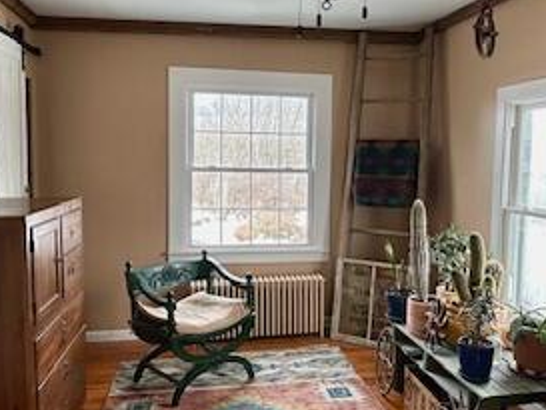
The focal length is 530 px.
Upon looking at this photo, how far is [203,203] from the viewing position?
4.19 m

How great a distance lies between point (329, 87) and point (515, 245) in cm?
185

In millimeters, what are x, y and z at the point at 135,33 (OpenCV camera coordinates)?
(-1007, -1264, 3951)

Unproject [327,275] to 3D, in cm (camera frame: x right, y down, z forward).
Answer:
(45, 58, 434)

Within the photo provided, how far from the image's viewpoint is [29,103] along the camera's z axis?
3751mm

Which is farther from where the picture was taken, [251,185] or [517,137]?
[251,185]

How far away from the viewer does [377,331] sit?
406 cm

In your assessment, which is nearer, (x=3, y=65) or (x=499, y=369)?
(x=499, y=369)

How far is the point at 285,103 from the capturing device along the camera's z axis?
13.8 feet

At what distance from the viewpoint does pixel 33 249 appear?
7.15 ft

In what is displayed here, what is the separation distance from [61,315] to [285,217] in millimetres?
2100

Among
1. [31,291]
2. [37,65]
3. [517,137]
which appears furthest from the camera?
[37,65]

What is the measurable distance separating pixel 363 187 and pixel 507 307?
1.44 meters

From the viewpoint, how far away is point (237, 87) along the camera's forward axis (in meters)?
4.09

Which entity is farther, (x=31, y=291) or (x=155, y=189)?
(x=155, y=189)

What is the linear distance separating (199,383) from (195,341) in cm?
36

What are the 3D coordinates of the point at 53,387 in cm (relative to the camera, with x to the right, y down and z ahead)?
(-99, 82, 245)

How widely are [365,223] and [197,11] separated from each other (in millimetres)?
2043

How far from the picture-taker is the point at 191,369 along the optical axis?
3.37 meters

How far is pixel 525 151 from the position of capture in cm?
309

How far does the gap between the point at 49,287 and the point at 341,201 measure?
246 centimetres

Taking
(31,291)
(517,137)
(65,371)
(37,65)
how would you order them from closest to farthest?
(31,291) < (65,371) < (517,137) < (37,65)

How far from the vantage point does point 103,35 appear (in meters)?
3.96
